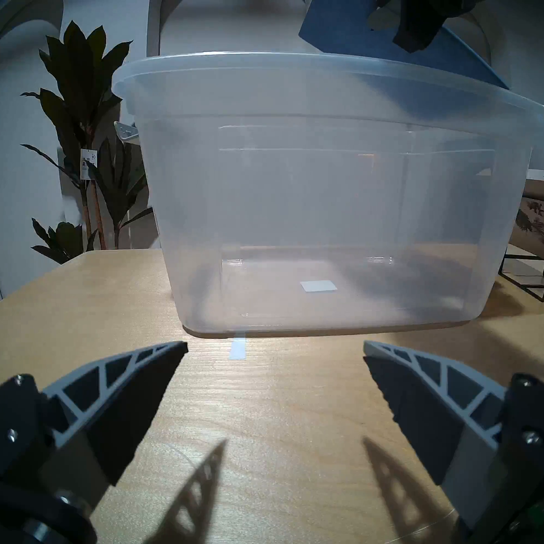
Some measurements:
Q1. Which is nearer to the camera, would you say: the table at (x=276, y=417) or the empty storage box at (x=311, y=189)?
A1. the table

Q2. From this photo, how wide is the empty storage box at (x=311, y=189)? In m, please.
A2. 0.235 m

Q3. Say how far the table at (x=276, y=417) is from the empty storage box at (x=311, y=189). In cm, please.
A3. 16.8 cm

